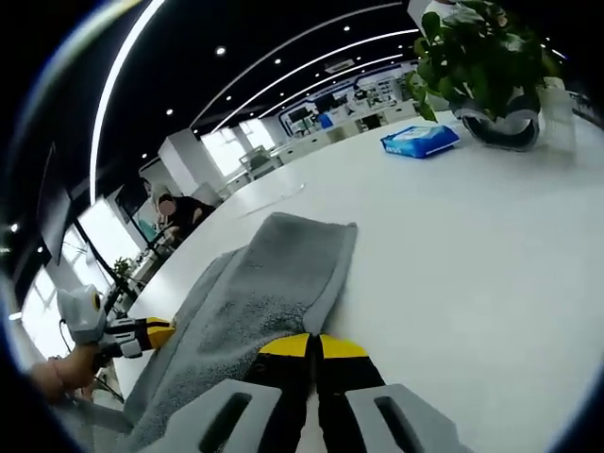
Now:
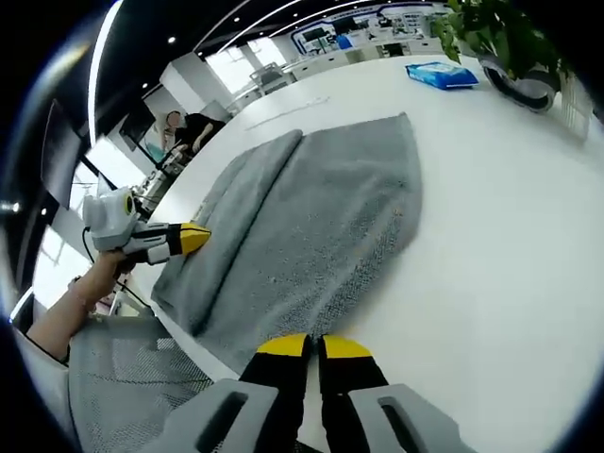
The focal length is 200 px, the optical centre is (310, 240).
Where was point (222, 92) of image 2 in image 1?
[214, 175]
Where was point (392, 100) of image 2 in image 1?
[368, 185]
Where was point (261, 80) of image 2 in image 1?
[251, 165]
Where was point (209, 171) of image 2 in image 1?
[186, 268]
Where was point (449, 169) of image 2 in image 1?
[442, 281]
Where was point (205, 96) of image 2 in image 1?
[197, 178]
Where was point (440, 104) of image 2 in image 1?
[422, 178]
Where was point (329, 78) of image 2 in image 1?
[308, 163]
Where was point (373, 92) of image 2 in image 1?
[348, 177]
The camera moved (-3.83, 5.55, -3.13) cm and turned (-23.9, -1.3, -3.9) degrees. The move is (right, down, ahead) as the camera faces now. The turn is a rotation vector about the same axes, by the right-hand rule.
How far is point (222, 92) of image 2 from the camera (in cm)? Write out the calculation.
Same point in image 1: (214, 175)
Lens distortion: too large to triangulate
Depth ≈ 284.5 cm
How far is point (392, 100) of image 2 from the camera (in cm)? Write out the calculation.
Same point in image 1: (368, 185)
Lens distortion: too large to triangulate
Depth ≈ 28.1 cm
